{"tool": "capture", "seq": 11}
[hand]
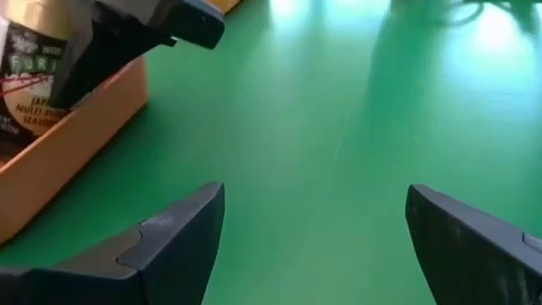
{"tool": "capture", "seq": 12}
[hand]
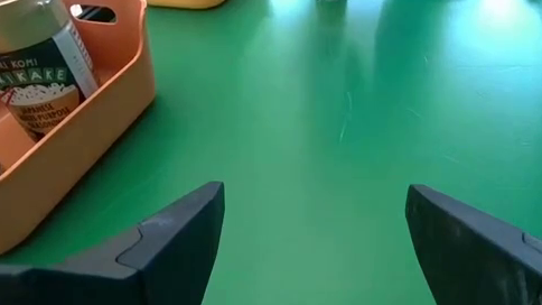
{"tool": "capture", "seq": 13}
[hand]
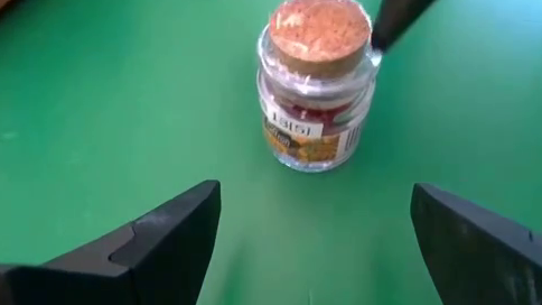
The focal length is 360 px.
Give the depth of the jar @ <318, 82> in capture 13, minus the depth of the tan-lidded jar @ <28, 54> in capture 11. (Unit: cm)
-9.4 centimeters

